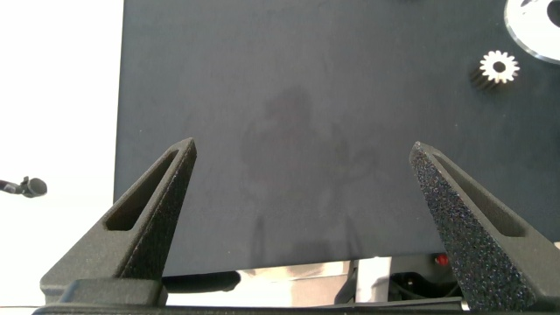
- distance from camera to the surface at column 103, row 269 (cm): 6
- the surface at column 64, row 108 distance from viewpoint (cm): 41
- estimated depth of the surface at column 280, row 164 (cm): 36
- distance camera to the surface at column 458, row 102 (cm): 35
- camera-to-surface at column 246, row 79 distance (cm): 39
